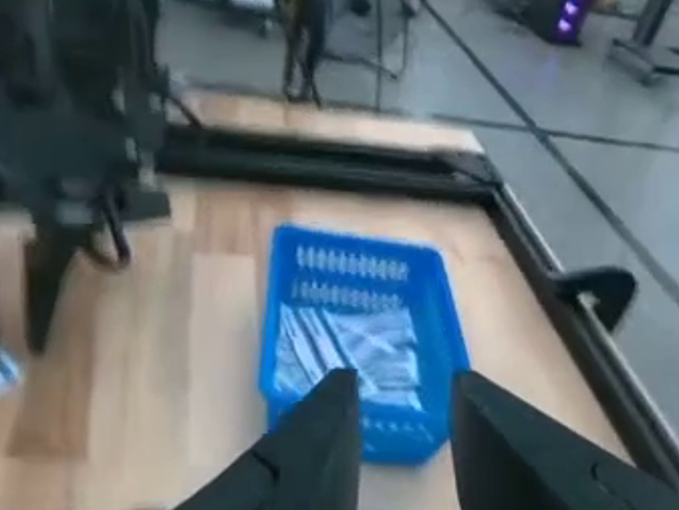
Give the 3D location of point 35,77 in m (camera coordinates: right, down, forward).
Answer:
(-0.154, -0.090, 0.335)

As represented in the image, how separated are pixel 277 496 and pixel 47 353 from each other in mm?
352

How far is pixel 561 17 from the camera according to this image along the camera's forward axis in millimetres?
4801

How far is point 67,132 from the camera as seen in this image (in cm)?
33.1

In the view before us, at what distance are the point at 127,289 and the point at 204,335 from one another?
6.5 cm

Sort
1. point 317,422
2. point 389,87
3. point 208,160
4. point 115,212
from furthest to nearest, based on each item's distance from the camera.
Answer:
point 389,87 > point 208,160 > point 115,212 > point 317,422

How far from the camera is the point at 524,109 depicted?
3.69m

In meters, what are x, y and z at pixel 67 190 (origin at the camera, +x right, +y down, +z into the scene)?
(-0.149, -0.035, 0.360)

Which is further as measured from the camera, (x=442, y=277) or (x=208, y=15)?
(x=208, y=15)

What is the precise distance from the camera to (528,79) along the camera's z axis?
4127 millimetres

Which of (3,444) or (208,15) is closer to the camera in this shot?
(3,444)

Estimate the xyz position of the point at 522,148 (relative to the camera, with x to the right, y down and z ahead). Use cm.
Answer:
(92.4, -53.6, 331.5)

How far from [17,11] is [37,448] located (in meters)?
0.21

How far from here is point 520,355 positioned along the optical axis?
46.2cm

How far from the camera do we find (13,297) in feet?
1.33

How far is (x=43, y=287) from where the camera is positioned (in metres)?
0.37

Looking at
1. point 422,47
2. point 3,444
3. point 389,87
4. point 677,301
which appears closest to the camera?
point 3,444

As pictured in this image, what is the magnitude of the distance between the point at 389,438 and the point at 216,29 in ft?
11.80

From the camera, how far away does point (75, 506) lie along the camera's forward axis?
30.3 centimetres

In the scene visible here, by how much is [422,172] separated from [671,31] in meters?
5.25

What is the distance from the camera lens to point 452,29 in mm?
4682

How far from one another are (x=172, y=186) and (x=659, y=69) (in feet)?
16.13

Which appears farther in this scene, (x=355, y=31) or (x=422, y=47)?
(x=422, y=47)
